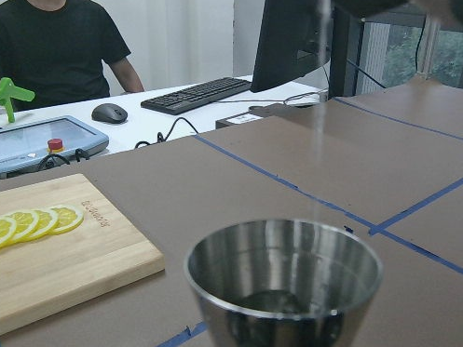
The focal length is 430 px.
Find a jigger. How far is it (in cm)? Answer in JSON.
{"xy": [282, 303], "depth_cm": 14.6}
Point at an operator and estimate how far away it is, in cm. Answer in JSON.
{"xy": [48, 33], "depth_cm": 160.2}
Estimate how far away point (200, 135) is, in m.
0.80
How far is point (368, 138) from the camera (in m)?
0.81
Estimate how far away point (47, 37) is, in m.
1.60
